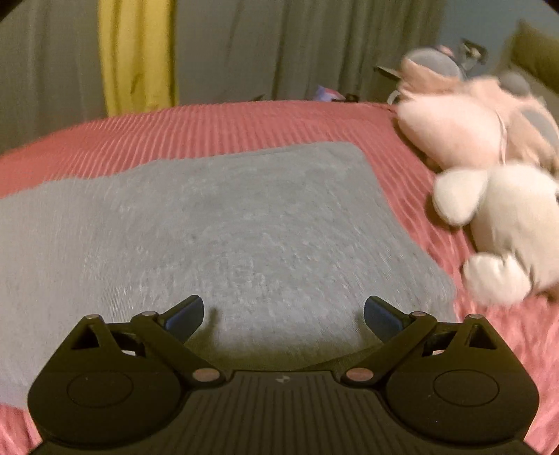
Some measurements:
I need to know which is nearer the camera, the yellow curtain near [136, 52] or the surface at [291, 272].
surface at [291, 272]
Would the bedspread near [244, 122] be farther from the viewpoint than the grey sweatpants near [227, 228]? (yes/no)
yes
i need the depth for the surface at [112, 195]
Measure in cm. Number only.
23.7
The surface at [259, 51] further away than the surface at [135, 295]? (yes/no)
yes
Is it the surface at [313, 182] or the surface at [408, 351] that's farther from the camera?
surface at [313, 182]
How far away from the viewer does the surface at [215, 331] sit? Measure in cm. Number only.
16.7
